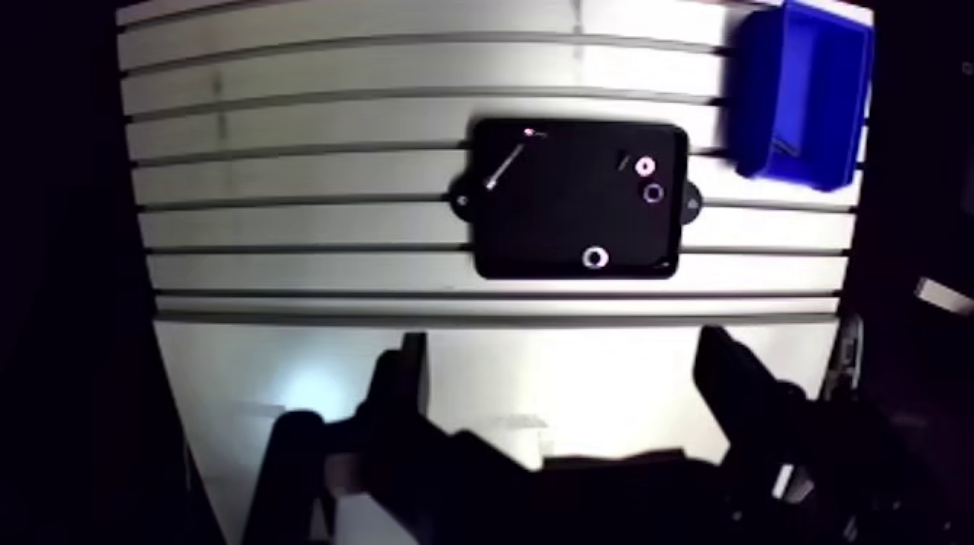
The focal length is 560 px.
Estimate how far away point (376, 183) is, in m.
0.518
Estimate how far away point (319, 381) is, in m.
0.588
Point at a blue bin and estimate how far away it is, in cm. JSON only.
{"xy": [752, 90], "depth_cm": 44.3}
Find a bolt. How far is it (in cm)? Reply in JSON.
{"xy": [502, 165], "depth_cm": 49.5}
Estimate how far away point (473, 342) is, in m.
0.565
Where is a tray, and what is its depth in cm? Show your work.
Position in the image: (565, 225)
Opposite edges: (573, 119), (573, 279)
Size in the image = 279 - 119 = 160 px
Actual size ≈ 15.2 cm
Depth = focal length * actual size / size in the image = 560 * 15.2 / 160 = 53.2 cm
